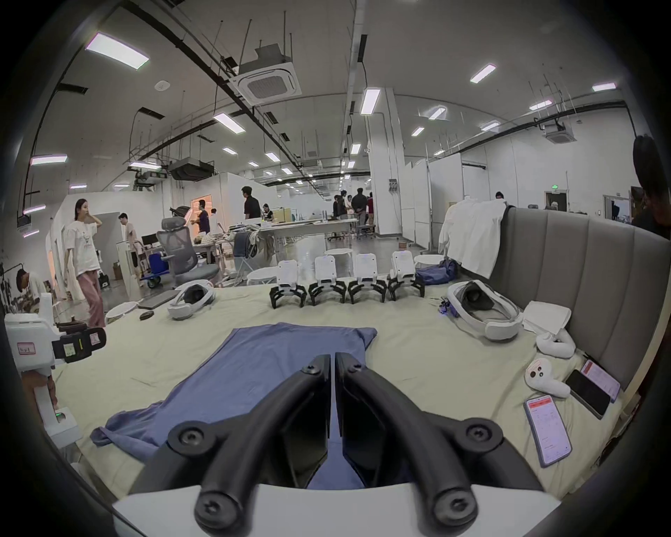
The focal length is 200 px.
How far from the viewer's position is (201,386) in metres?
0.350

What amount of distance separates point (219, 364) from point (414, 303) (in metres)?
0.696

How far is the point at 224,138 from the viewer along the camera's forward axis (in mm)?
5539

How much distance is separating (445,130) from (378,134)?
3.223m

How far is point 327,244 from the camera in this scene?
222.29 inches

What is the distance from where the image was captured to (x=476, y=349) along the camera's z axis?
407 millimetres

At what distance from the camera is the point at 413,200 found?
4237 mm

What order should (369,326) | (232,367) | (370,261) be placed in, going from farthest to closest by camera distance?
(370,261) → (369,326) → (232,367)

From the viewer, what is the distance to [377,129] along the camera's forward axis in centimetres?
518.6

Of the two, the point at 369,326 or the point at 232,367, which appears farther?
the point at 369,326

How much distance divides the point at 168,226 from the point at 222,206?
17.161 feet

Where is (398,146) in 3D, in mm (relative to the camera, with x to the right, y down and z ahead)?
(1954, -3834, 5283)

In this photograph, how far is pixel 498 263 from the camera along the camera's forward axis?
2.020 ft

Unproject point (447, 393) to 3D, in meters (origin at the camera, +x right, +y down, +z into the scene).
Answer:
(0.226, 0.252, 0.309)

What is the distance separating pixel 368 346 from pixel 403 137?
7824mm

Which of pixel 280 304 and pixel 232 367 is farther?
pixel 280 304

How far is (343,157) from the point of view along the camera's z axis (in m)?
7.074

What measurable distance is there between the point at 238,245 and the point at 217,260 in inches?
24.24

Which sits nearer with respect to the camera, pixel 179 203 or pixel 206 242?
pixel 206 242

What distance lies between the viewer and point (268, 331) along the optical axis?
0.598m

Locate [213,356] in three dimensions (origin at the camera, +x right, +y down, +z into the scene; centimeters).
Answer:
(-36.1, 25.7, 47.4)

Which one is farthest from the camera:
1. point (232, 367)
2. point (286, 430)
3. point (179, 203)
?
point (179, 203)

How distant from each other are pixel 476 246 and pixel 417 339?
0.466 m
